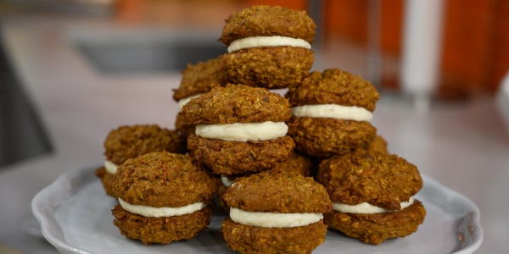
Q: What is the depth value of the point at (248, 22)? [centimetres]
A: ~69.7 cm.
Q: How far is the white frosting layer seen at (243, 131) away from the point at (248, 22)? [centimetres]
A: ~8.2 cm.
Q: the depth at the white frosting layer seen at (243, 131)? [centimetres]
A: ~66.8 cm.
